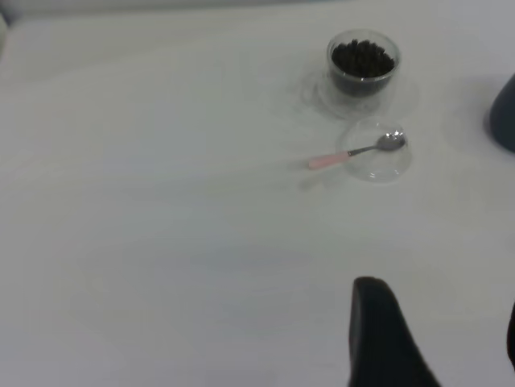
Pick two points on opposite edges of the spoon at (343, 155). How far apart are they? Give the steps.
Actual span ≈ 12.7 cm
Edge pixels: (308, 166), (404, 138)
Span in pixels = √((404 − 308)² + (166 − 138)²) = 100 px
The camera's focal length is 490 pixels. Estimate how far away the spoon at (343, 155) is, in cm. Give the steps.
Distance = focal length × actual span ÷ span in pixels = 490 × 12.7 ÷ 100 = 62.2 cm
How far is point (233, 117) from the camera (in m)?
0.627
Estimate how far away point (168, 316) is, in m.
0.494
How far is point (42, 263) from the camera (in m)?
0.522
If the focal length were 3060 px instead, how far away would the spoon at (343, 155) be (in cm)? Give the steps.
Distance = focal length × actual span ÷ span in pixels = 3060 × 12.7 ÷ 100 = 388.6 cm
